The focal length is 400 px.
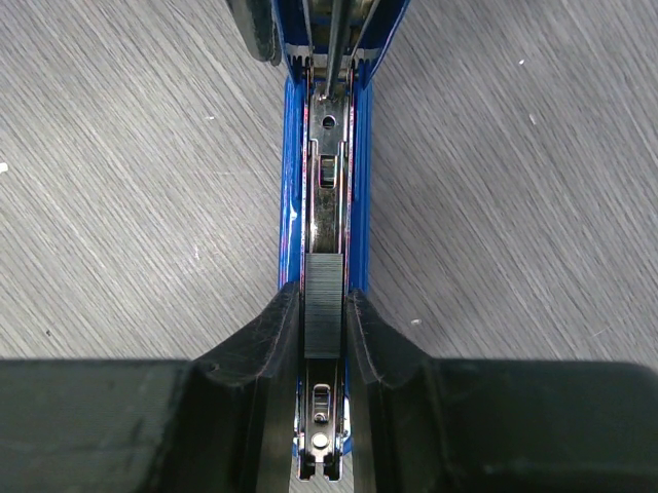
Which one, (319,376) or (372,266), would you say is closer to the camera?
(319,376)

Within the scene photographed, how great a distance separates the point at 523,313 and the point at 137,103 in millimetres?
174

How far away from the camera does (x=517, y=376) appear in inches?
1.30

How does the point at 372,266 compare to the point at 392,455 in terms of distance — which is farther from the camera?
the point at 372,266

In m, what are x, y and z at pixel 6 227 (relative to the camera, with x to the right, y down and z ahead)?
(-0.128, -0.007, 0.157)

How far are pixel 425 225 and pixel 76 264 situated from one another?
0.14 m

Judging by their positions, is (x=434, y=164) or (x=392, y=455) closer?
(x=392, y=455)

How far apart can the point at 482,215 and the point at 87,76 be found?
16.1 cm

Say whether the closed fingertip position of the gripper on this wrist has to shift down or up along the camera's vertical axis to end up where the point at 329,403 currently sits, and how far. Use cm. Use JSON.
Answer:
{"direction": "down", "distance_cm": 3.4}

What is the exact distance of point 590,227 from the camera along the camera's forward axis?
16.0 cm

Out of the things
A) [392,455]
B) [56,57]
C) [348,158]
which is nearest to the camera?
[392,455]

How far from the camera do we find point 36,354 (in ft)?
0.54

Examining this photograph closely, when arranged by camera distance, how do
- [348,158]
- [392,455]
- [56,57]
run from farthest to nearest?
1. [56,57]
2. [348,158]
3. [392,455]

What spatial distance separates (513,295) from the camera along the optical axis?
0.16 m

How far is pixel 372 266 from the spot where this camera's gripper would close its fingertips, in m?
0.03

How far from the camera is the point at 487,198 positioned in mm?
158

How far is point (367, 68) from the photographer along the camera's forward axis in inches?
4.77

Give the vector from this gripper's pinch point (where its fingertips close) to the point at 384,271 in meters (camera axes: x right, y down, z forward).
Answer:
(0.024, -0.008, 0.011)

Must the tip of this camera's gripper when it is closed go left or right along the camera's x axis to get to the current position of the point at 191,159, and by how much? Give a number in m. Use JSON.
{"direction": "left", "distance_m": 0.051}

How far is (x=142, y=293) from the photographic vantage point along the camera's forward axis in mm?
161

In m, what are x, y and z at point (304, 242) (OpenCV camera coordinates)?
(-0.008, -0.001, 0.131)

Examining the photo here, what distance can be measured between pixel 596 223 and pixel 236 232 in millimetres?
143

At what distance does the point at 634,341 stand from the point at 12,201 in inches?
10.13

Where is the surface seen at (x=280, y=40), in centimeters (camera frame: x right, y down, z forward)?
(-1.4, -5.8, 11.3)

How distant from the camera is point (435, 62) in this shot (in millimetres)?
151

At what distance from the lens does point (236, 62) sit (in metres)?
0.15

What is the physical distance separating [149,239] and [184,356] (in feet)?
0.16
